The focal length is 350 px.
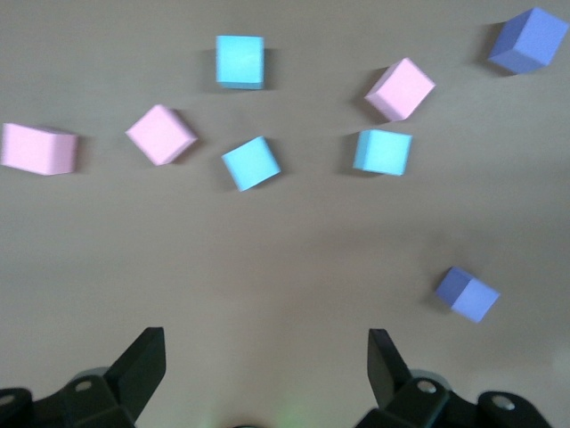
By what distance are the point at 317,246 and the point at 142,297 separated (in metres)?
0.320

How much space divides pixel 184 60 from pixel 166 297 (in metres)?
0.393

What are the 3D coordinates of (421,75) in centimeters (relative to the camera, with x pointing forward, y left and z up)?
(49.4, -19.3, 20.5)

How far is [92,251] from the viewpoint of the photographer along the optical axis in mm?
581

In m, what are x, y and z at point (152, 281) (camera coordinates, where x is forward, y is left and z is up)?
(0.597, 0.235, -0.110)

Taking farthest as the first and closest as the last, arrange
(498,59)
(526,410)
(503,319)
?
(503,319) → (498,59) → (526,410)

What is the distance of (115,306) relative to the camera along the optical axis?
603 mm

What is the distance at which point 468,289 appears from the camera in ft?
1.836

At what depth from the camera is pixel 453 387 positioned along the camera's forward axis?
0.675m

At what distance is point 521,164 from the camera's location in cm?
58.9

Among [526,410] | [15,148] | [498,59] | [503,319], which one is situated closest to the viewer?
[526,410]

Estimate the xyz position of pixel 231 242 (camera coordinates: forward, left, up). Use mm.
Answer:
(591, 97, -41)

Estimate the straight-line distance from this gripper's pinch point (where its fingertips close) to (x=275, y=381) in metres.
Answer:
0.546

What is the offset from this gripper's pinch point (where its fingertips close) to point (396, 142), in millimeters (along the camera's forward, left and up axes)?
(347, -172, 174)

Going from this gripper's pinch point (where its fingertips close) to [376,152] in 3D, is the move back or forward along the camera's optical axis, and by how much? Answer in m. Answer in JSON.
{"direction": "forward", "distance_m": 0.349}

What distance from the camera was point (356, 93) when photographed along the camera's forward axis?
1.811ft

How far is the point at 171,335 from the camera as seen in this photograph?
0.620m

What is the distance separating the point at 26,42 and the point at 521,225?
2.815 ft

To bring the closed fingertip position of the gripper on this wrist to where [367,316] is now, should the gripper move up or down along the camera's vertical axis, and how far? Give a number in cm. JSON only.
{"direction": "down", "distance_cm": 12.0}

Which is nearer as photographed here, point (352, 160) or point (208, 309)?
point (352, 160)

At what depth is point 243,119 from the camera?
21.66 inches

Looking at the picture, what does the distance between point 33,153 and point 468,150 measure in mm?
674

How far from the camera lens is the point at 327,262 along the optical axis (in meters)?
0.608

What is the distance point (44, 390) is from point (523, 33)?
987 mm

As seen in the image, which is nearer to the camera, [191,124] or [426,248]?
[191,124]

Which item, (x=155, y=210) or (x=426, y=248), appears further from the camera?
(x=426, y=248)

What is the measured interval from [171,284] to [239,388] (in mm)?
239
